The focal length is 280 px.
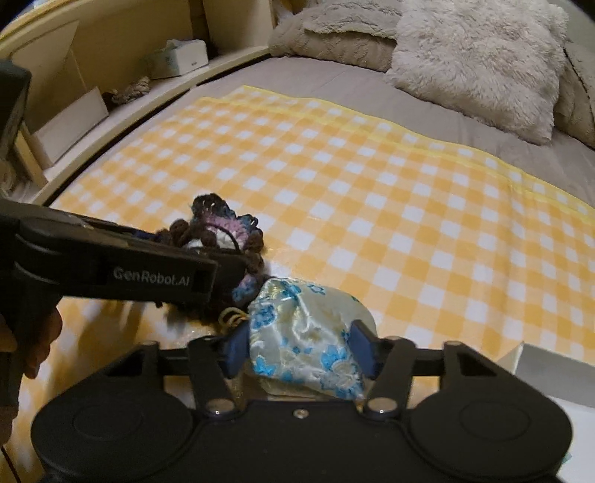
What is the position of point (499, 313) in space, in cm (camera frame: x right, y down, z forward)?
(15.5, 4.3, 17.5)

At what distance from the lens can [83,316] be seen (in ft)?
0.582

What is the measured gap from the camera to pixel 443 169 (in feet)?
0.917

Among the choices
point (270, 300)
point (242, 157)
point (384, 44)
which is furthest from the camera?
point (384, 44)

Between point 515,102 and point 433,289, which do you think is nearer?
point 433,289

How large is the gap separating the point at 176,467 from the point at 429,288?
202 millimetres

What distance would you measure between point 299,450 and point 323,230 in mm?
205

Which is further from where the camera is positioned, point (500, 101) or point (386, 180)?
point (500, 101)

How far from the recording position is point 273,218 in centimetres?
24.7

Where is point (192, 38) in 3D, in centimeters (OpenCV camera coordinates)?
(-34.5, -68.8, 61.0)

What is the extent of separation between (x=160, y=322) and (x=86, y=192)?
0.789ft

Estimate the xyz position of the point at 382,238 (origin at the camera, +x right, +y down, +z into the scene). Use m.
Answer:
(0.069, -0.017, 0.231)

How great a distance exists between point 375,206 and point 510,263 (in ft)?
0.467

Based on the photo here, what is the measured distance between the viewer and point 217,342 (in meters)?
0.095

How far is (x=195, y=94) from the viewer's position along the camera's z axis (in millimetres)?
442

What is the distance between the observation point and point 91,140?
34.0 centimetres

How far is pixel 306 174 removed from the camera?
0.933 ft

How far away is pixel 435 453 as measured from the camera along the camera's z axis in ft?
0.123

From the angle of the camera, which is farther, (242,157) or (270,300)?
(242,157)

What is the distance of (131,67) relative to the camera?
1.593ft

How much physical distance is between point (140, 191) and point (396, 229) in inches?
10.83

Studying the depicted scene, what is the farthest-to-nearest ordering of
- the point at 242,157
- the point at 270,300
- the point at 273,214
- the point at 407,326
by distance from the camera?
the point at 242,157, the point at 273,214, the point at 407,326, the point at 270,300

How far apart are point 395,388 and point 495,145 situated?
42.3 cm
